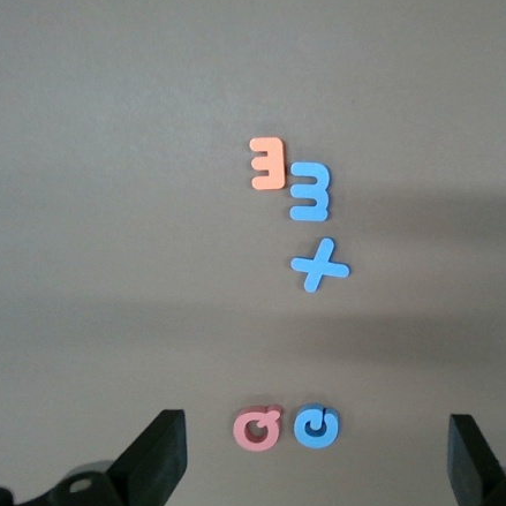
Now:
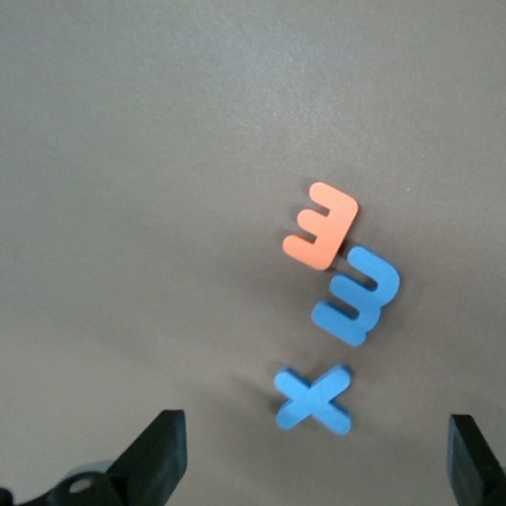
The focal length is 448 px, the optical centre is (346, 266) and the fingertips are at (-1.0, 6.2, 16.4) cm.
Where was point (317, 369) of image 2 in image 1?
[312, 248]
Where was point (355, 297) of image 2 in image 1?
[309, 192]
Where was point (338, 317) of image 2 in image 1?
[306, 209]
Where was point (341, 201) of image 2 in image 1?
[271, 142]
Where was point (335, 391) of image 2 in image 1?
[328, 253]
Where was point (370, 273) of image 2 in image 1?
[309, 174]
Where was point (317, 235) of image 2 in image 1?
[268, 169]
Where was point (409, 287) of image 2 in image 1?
[336, 171]
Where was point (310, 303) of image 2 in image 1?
[287, 211]
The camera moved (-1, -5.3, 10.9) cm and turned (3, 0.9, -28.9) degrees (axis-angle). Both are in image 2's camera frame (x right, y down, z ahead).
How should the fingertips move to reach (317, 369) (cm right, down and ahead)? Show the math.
Same point in image 1: (312, 248)
Lens distortion: small
With the camera's turn undone = (312, 248) rotated by (-3, -0.9, 28.9) degrees = (312, 255)
Parallax in y = 255 - 369 = -114 px
Pixels from centre = 255 - 266 = -11 px
Depth = (focal length * move down - pixels from centre * move ahead) / parallax = (448 * (-5.3) - (-11) * 10.9) / (-114) = (-2374.4 - (-119.9)) / (-114) = -2254.5 / (-114) = 19.8 cm
Right of the camera = (x - centre x) * depth / focal length = (317 - 346) * 19.8 / 448 = -1.3 cm
Down from the camera = (y - centre y) * depth / focal length = (369 - 266) * 19.8 / 448 = 4.6 cm
Offset = (right, down, depth) - fingertips = (-1.3, 4.6, 19.8) - (-1.0, 6.2, 16.4) = (-0.3, -1.6, 3.4) cm
Between the fingers? no
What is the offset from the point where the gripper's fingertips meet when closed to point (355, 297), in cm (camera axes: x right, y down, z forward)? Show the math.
Same point in image 1: (309, 192)
Lens distortion: small
With the camera's turn undone = (309, 192) rotated by (-3, -0.9, 28.9) degrees = (337, 205)
Parallax in y = 205 - 297 = -92 px
Pixels from centre = 205 - 266 = -61 px
Depth = (focal length * move down - pixels from centre * move ahead) / parallax = (448 * (-5.3) - (-61) * 10.9) / (-92) = (-2374.4 - (-664.9)) / (-92) = -1709.5 / (-92) = 18.6 cm
Right of the camera = (x - centre x) * depth / focal length = (355 - 346) * 18.6 / 448 = 0.4 cm
Down from the camera = (y - centre y) * depth / focal length = (297 - 266) * 18.6 / 448 = 1.3 cm
Offset = (right, down, depth) - fingertips = (0.4, 1.3, 18.6) - (-1.0, 6.2, 16.4) = (1.4, -4.9, 2.2) cm
Between the fingers? no
